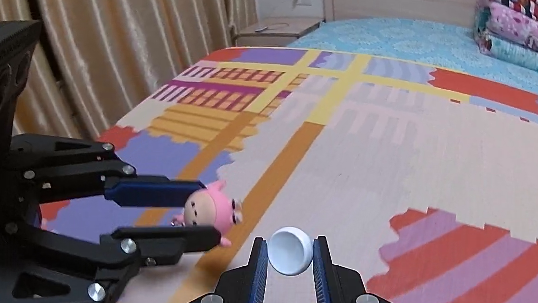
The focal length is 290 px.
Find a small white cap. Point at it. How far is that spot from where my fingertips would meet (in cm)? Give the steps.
Where the fingertips would meet: at (297, 259), depth ≈ 12.9 cm
Small white cap: at (289, 245), depth ≈ 11.7 cm
Ahead = object depth - fingertip depth = 11.7 - 12.9 = -1.2 cm
Right of the fingertips ≈ -0.3 cm
Down from the fingertips ≈ -0.9 cm
Total distance = sqrt(ahead^2 + right^2 + down^2) = sqrt((-1.2)^2 + (-0.3)^2 + (-0.9)^2) = 1.5 cm
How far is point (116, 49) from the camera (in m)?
1.120
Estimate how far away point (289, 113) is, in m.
0.336
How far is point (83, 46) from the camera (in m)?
0.978
